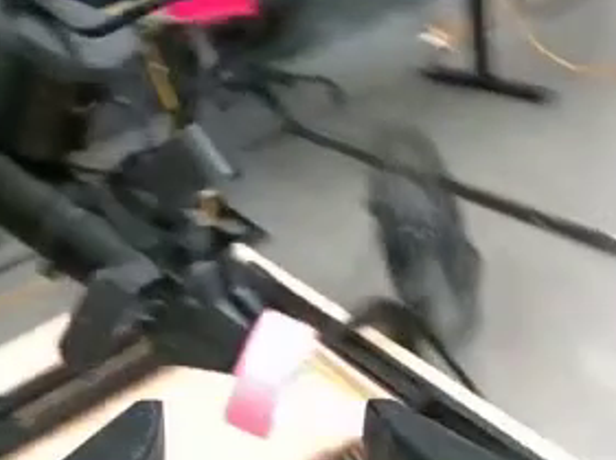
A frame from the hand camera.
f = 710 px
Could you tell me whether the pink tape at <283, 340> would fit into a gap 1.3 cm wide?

no

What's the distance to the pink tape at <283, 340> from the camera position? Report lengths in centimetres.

Depth: 39.0 cm.

